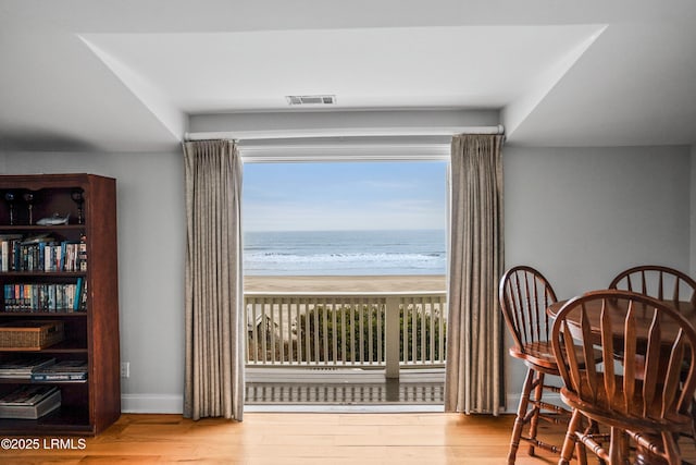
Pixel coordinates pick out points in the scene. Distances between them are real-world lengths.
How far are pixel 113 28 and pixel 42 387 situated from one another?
2.75 m

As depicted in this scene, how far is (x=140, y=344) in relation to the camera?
3.39 m

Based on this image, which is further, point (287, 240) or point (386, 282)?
point (287, 240)

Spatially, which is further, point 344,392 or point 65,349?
point 344,392

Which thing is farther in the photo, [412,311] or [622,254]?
[412,311]

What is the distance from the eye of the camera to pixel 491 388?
325 cm

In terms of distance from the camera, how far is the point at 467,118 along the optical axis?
10.9ft

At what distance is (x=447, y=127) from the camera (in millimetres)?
3240

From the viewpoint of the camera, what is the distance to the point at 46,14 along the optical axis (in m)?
1.81

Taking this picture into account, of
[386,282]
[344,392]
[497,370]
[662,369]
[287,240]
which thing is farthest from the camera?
[287,240]

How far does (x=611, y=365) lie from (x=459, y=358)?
1545 mm

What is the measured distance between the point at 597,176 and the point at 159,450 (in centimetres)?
351

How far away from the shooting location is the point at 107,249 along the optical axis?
10.4ft

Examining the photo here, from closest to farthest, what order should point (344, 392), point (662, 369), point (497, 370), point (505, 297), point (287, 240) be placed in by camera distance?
point (662, 369), point (505, 297), point (497, 370), point (344, 392), point (287, 240)

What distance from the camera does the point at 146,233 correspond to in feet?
11.1

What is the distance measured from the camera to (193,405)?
327cm

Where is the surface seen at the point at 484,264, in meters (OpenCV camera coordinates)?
(0.97, 0.22, 3.22)

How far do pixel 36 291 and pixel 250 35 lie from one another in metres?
2.34

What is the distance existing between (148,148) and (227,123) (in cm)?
60

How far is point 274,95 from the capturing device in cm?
292

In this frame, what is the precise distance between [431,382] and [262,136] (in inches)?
107

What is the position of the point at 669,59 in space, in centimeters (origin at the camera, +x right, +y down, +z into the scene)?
(152, -82, 216)

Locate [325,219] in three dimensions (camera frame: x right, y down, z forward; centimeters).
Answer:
(-41, -24, 846)
